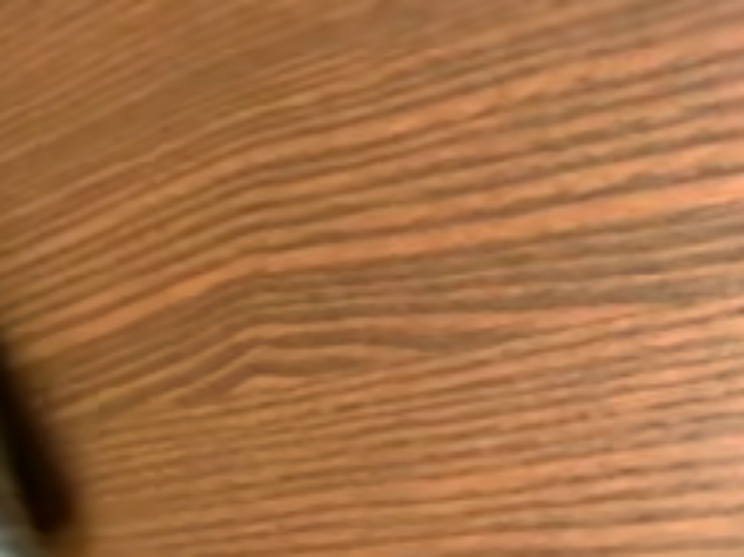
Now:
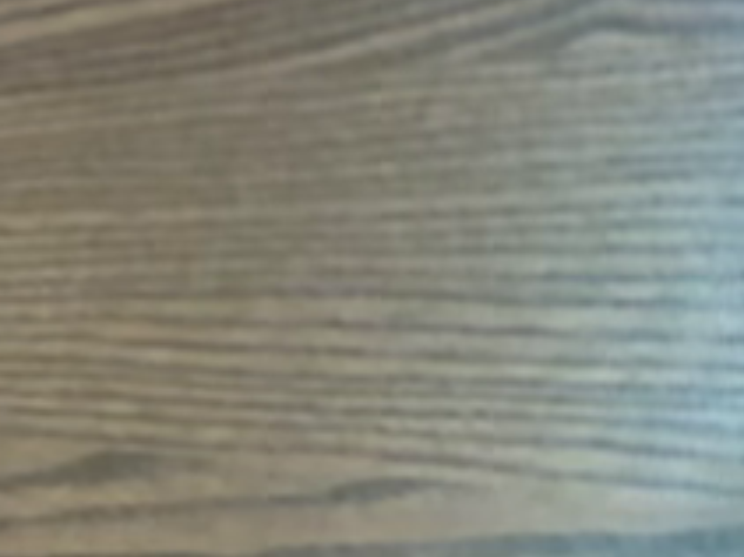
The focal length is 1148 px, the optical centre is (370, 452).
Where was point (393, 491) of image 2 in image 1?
out of view
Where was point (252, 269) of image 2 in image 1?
out of view
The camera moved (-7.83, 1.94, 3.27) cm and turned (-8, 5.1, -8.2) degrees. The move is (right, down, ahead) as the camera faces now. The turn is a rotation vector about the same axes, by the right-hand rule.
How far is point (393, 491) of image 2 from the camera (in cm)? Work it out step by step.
In image 1: out of view, so can't triangulate
Depth by eye ≈ 23.5 cm
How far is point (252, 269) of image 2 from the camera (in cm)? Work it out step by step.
In image 1: out of view, so can't triangulate
Depth by eye ≈ 24.0 cm
